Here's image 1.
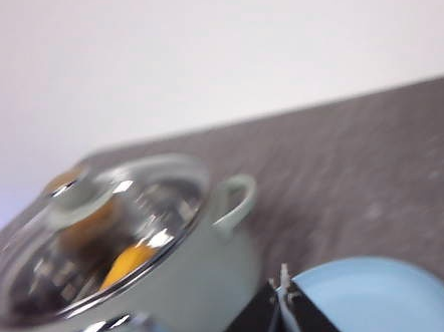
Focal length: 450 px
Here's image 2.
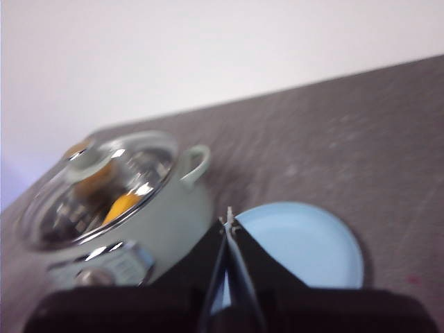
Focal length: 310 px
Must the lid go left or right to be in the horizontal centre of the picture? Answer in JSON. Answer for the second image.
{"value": "right"}
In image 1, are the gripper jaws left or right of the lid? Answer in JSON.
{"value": "right"}
